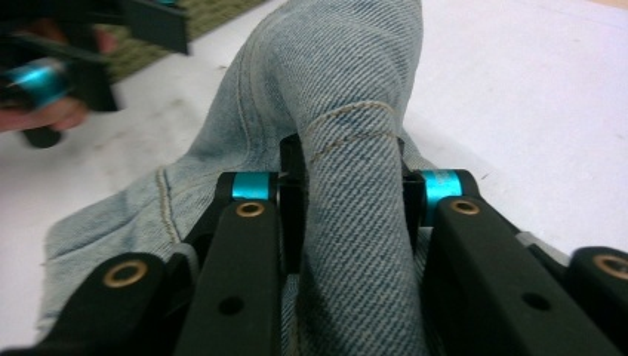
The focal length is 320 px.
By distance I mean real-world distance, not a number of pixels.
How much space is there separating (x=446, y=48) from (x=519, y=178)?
0.413 feet

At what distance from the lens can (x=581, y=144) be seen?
172 mm

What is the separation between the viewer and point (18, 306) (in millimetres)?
175

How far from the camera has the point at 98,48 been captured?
0.622 ft

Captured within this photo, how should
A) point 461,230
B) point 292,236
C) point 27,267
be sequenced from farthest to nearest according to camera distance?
point 27,267, point 292,236, point 461,230

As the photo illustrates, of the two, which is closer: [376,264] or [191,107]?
[376,264]

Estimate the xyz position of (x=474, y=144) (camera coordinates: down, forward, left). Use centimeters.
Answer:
(-1.9, 18.5, -9.3)

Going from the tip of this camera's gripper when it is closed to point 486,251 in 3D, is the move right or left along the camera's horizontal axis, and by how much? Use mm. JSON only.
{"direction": "right", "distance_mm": 24}

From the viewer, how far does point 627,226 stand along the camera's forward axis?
143 millimetres

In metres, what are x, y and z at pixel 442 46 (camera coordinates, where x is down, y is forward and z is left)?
(-0.100, 0.246, -0.098)

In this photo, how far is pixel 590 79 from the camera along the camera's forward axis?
19.9 cm

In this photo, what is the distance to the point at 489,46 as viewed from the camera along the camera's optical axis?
0.235m

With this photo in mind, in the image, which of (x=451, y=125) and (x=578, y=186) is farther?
(x=451, y=125)

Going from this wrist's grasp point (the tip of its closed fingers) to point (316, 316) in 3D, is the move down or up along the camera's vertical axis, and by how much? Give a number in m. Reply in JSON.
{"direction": "down", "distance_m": 0.024}

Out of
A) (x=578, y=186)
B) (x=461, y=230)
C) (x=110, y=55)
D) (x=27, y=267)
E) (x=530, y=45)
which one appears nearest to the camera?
(x=461, y=230)

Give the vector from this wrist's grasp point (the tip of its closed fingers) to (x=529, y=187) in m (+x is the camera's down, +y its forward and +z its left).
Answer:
(-0.001, 0.050, -0.101)

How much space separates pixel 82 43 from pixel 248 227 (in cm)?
18.7

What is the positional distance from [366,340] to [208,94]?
0.795 ft

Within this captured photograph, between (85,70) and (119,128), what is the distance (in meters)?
0.142

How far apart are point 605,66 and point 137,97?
0.349m

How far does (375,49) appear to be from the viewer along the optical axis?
81mm

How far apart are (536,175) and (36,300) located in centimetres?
27.6

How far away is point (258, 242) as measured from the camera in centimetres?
6.3

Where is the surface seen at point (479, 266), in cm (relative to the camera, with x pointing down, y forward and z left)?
(1.6, 5.7, -2.9)

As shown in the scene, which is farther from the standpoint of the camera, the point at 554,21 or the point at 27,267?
the point at 554,21

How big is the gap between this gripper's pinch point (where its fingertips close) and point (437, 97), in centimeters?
13.8

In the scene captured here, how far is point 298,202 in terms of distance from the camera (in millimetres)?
87
